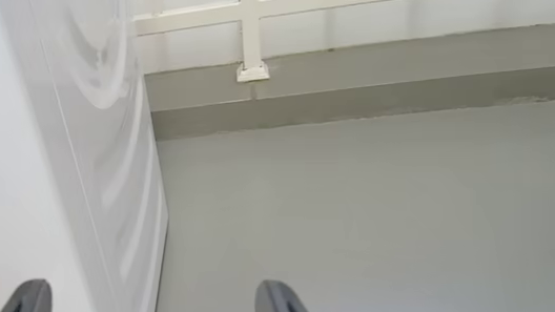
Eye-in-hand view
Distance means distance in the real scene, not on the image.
- Checking: how far is the spot at <39, 177> from the spot at <263, 146>?
- 740 millimeters.
- Checking: how far is the spot at <182, 131> from the spot at <360, 21>?
- 472 millimeters.
- Checking: how far is the spot at <482, 196> from the spot at <283, 133>?
- 385 millimeters.
- Assess if the spot at <263, 146> is at a larger distance from the camera than the spot at <482, 196>.
- Yep.
- Estimate the distance from the camera to the spot at <39, 177>.
- 339 millimeters.
